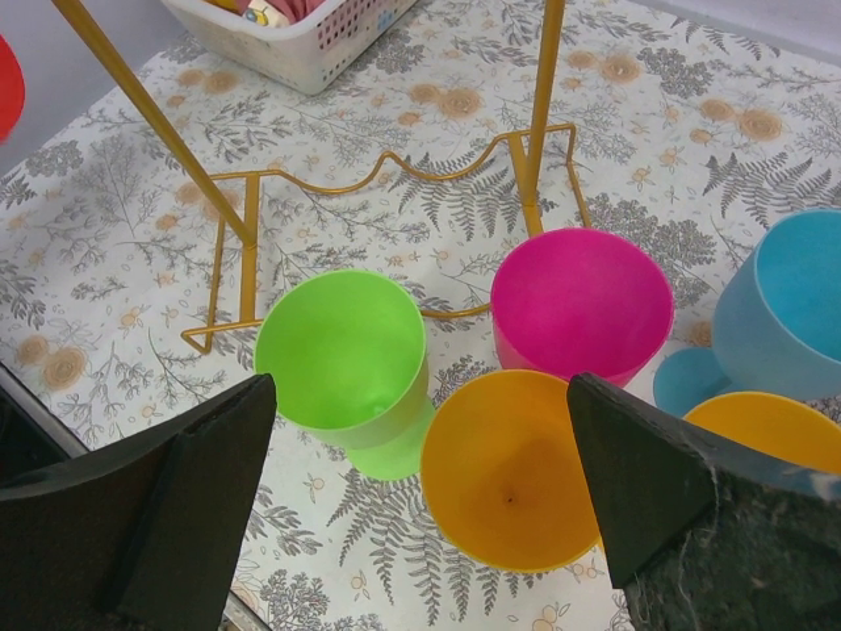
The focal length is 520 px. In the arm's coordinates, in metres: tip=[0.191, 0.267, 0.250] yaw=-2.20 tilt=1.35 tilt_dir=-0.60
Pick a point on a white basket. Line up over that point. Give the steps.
White basket: at (308, 53)
Where the gripper would land: (450, 461)
Error right in the image ~ -0.133 m
Error up in the image ~ 0.397 m
Image right, in the arm's axes = (cos(yaw), sin(yaw)) = (cos(-2.20), sin(-2.20)) = (-0.589, -0.808)
Image up, in the arm's axes = (-sin(yaw), cos(yaw)) = (0.808, -0.589)
Move = error right * image right + error up * image up = -0.133 * (-0.589, -0.808) + 0.397 * (0.808, -0.589) = (0.399, -0.126) m
Target = tip + move = (0.191, 0.267) + (0.399, -0.126) = (0.590, 0.141) m
Length of the move = sqrt(0.399**2 + (-0.126)**2) = 0.418 m
Lined up before moving (within 0.02 m)? 0.418 >= 0.02, so no
